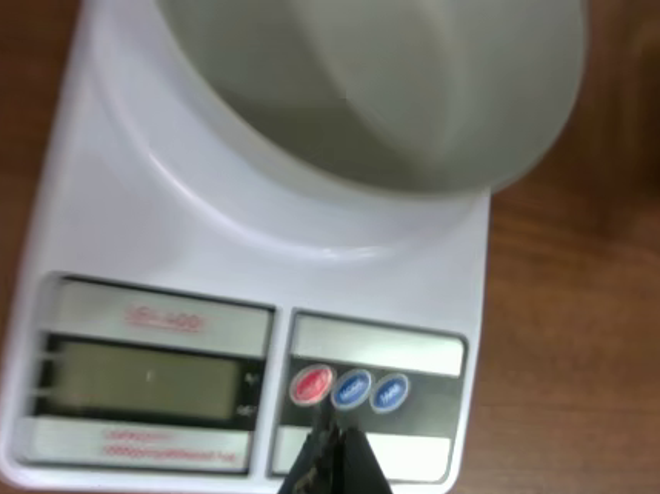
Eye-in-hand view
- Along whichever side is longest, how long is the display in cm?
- Around 5.2 centimetres.
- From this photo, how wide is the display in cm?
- Around 1.9 centimetres.
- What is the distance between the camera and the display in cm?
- Around 15.0 centimetres.
